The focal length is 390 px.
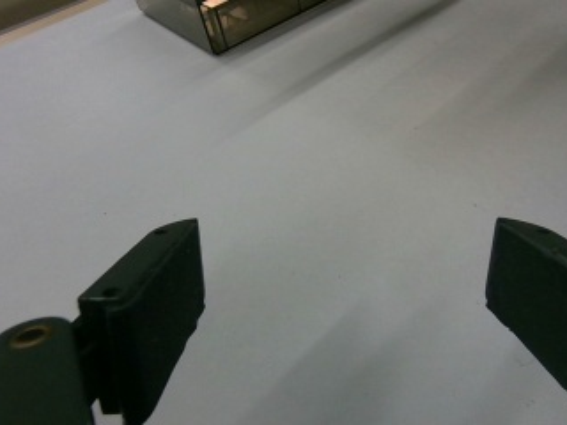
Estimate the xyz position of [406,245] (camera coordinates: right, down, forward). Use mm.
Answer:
(53, 14, 161)

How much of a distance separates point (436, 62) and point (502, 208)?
0.405 feet

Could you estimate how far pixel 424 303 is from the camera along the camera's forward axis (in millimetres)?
143

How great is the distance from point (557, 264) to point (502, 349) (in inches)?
2.87

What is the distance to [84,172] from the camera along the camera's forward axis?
229 millimetres

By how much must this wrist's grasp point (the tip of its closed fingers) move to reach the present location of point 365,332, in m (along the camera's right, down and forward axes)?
(0.012, 0.037, 0.028)

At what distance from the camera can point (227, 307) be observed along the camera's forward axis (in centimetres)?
15.8

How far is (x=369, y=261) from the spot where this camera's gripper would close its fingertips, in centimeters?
5.2

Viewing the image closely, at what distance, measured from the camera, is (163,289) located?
7.7cm

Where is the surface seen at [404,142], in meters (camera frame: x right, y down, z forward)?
(0.065, -0.037, 0.201)

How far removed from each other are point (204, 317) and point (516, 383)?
0.377ft

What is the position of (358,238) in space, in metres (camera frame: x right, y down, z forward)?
(0.033, 0.011, 0.168)

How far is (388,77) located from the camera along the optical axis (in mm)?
241

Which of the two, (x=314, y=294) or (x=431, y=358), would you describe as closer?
(x=431, y=358)

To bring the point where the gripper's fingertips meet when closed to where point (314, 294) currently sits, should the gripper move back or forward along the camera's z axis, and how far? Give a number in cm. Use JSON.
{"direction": "forward", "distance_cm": 4.2}

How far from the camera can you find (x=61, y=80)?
0.31 metres

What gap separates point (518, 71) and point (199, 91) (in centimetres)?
20.4

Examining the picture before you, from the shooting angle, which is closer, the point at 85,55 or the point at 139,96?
the point at 139,96

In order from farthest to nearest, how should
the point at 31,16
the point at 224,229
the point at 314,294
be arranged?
the point at 31,16 > the point at 224,229 > the point at 314,294

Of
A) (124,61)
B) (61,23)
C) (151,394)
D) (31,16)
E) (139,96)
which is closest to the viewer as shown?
(151,394)

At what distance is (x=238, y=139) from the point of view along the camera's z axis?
0.23 m

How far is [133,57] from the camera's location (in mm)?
312

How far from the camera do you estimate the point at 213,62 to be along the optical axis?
28.6cm

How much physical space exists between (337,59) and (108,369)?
0.807 feet

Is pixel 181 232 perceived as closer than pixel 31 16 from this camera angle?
Yes

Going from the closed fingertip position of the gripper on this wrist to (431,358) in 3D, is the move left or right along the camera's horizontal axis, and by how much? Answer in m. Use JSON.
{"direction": "right", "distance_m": 0.033}

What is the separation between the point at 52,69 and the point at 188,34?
114mm
